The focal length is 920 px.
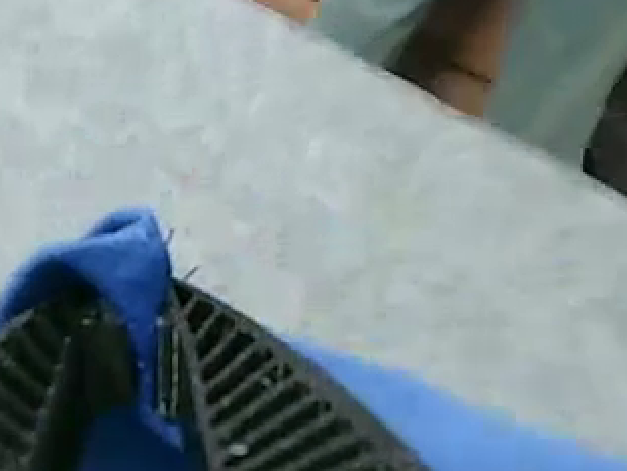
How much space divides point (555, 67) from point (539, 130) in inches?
3.00

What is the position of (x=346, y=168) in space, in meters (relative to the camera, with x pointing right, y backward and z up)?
(0.016, -0.445, 0.032)

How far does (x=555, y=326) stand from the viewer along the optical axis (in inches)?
16.73

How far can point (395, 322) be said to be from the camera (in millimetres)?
401

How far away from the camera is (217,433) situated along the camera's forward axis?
10.0 centimetres

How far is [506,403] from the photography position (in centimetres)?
39.3

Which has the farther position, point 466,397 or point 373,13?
point 373,13

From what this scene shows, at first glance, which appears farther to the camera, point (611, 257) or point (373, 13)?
point (373, 13)

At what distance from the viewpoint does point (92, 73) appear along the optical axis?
433 millimetres

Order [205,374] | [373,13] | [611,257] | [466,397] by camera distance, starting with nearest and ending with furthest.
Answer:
[205,374]
[466,397]
[611,257]
[373,13]

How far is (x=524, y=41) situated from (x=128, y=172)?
64.8 cm

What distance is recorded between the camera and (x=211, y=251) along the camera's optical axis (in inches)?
15.47

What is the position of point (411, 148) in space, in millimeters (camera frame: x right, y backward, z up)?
(48, -467, 43)

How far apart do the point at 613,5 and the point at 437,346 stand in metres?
0.599

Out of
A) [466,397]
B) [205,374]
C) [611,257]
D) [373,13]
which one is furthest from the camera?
[373,13]

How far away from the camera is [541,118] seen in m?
0.992

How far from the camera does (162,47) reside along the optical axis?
1.500 feet

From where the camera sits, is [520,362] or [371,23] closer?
[520,362]

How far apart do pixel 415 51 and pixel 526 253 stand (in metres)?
0.733

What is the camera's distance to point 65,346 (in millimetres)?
111

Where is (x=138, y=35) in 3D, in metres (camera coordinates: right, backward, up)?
(-0.088, -0.457, 0.102)

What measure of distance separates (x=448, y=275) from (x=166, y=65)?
0.167 metres

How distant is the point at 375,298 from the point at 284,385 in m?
0.300
